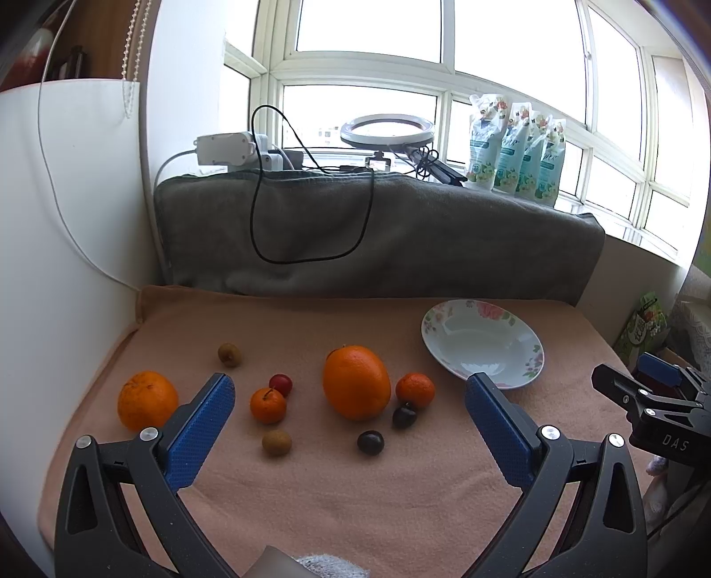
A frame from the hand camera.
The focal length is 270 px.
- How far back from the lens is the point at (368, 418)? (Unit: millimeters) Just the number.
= 243
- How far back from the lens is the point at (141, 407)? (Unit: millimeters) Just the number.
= 186
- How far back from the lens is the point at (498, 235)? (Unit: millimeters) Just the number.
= 372
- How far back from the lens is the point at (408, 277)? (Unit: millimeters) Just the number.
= 396
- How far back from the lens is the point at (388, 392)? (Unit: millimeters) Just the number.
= 250
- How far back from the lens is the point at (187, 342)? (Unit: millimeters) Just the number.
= 328
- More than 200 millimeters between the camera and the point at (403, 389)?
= Yes
